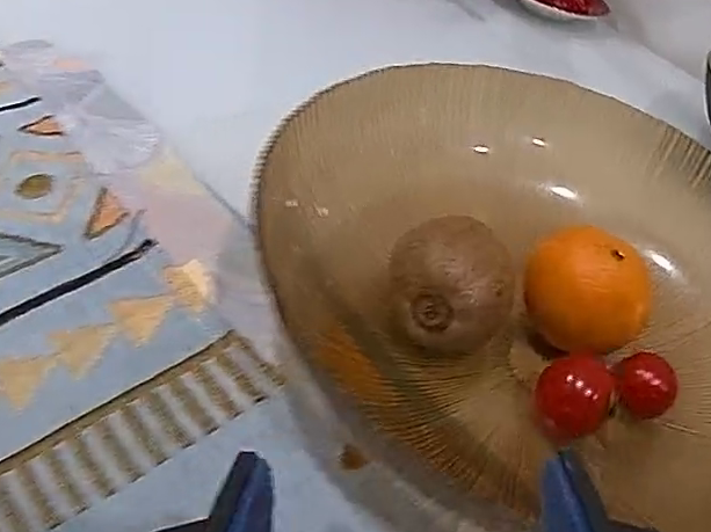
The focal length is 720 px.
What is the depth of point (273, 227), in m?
0.247
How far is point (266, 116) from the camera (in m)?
0.400
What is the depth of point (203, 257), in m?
0.291
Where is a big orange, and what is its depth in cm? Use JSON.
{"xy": [586, 279], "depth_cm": 28.8}
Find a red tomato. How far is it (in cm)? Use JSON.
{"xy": [573, 394], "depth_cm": 26.7}
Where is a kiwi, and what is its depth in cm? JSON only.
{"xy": [450, 269], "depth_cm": 27.6}
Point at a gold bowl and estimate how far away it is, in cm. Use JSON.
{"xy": [528, 154], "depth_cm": 36.6}
